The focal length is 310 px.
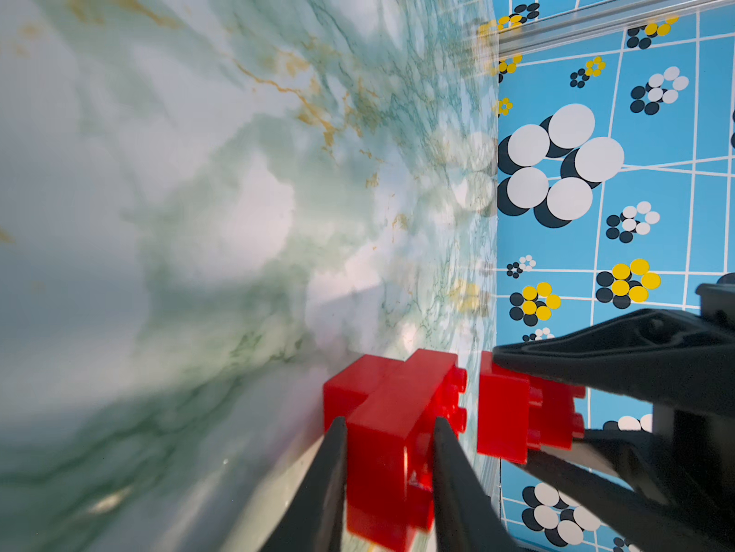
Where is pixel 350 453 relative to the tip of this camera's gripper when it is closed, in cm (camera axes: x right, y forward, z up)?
(-1.0, -1.4, 0.2)

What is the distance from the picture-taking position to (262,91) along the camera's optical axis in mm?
83

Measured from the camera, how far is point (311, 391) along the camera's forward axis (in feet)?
0.359

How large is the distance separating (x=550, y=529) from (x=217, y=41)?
0.894 metres

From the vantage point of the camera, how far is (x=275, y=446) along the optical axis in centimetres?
9.5

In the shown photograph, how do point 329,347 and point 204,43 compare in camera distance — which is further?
point 329,347

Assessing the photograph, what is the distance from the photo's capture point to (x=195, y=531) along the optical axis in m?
0.075

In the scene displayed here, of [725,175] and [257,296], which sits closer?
[257,296]

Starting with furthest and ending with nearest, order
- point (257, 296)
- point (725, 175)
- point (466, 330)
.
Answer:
point (725, 175) → point (466, 330) → point (257, 296)

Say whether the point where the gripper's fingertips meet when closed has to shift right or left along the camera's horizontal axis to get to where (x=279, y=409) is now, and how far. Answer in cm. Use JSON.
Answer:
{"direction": "left", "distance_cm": 3.1}

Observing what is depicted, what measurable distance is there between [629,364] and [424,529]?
0.307 feet

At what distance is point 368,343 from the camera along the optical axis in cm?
14.4

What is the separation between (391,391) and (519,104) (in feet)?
2.190

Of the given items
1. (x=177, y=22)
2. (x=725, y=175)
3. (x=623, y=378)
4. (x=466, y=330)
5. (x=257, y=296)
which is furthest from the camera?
(x=725, y=175)

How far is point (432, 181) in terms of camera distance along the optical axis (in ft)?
0.719

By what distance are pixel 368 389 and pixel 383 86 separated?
128 millimetres

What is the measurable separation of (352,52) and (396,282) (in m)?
0.102

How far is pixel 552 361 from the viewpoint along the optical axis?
0.122 meters

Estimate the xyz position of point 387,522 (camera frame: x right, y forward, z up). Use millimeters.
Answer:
(5, 81, -58)

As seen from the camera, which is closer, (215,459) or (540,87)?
(215,459)

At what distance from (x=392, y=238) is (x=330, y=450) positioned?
10.7 cm

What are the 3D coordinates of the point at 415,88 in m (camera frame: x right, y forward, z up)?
(0.030, 0.182, 0.108)

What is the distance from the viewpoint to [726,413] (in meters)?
0.091

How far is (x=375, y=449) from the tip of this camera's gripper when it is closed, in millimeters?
18

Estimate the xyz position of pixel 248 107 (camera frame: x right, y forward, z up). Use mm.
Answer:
(-30, 79, 41)

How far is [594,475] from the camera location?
0.119 metres

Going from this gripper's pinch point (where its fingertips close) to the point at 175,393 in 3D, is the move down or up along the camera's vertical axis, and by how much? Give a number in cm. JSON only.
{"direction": "up", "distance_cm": 2.2}
